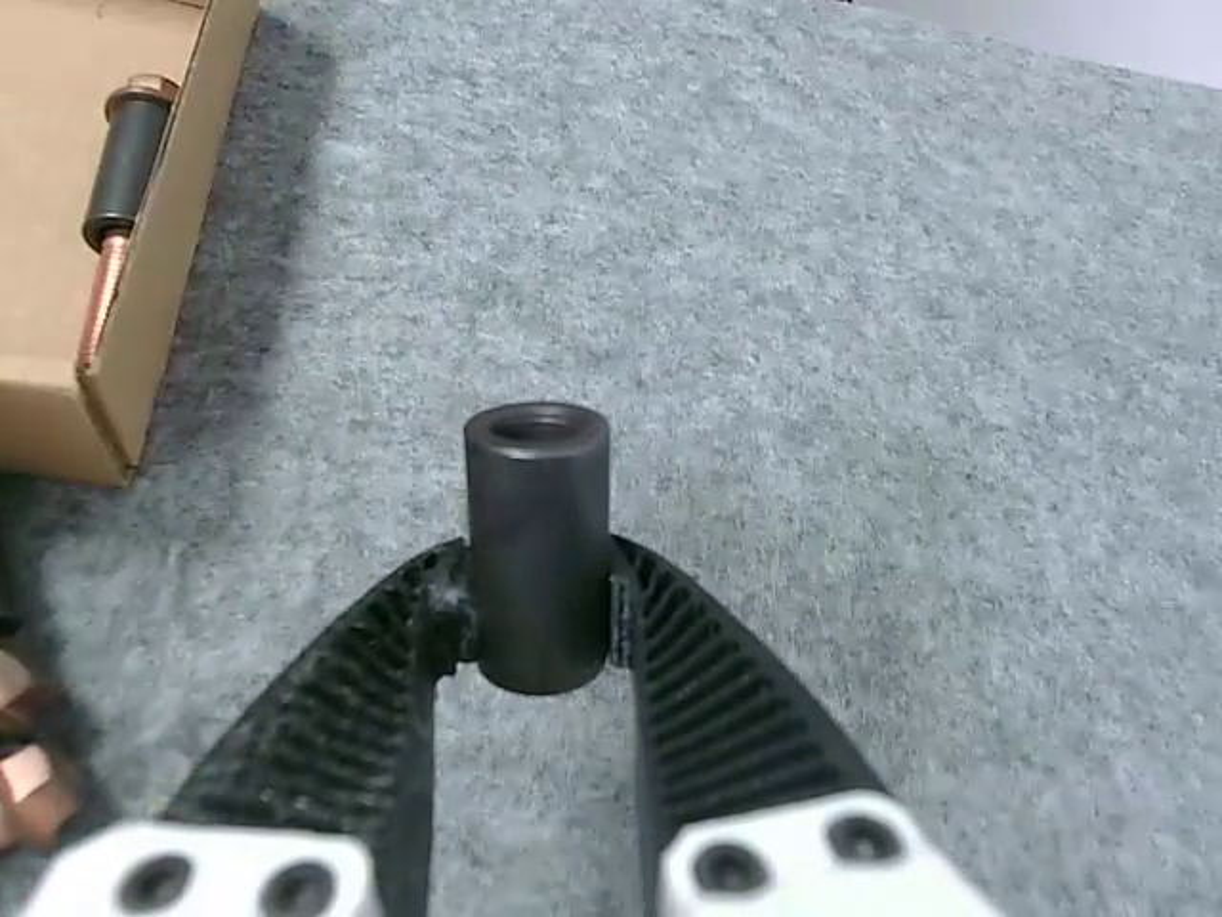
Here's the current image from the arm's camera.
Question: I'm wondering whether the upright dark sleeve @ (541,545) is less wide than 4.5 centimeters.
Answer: Yes

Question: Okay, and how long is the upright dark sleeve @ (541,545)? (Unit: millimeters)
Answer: Approx. 41 millimeters

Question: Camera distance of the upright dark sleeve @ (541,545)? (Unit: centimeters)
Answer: Approx. 11 centimeters

